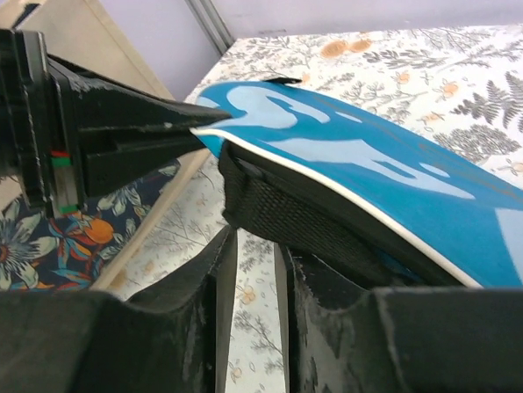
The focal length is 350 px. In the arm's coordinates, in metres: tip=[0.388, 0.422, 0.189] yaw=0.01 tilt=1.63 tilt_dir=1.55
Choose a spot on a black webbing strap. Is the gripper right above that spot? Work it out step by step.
Black webbing strap: pixel (258, 206)
Spot straight below the gripper: (253, 234)
Offset right in the picture ≈ 0.013 m
Offset up in the picture ≈ -0.005 m (measured parallel to the ground, though from here the point appears above the landing spot)
Picture right, in the arm's axes = (cos(yaw), sin(yaw)) = (cos(0.01), sin(0.01)) = (1.000, 0.010)
Picture up, in the arm's axes = (-sin(yaw), cos(yaw)) = (-0.010, 1.000)
Move = offset right × picture right + offset up × picture up = 0.013 × (1.000, 0.010) + (-0.005) × (-0.010, 1.000) = (0.013, -0.005) m
Goal = tip + move = (0.388, 0.422) + (0.013, -0.005) = (0.401, 0.417) m
Distance to move = √(0.013² + (-0.005)²) = 0.014 m
Lined up (within 0.02 m)? 0.014 < 0.02, so yes
